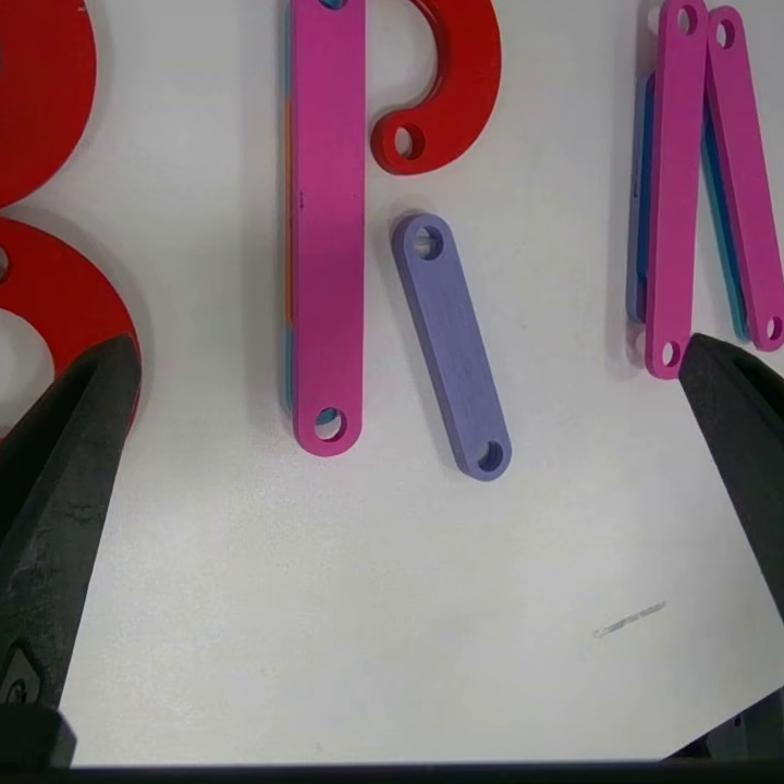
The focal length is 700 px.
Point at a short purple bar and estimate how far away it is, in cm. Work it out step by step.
Pixel: (454, 343)
Endpoints: (413, 213), (492, 479)
Apparent span = √((492 - 413)² + (479 - 213)²) = 277 px
True span ≈ 8.7 cm
Distance = focal length · true span / apparent span = 700 · 8.7 / 277 = 22.0 cm
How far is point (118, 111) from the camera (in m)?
0.170
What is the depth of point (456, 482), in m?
0.231
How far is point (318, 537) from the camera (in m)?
0.210
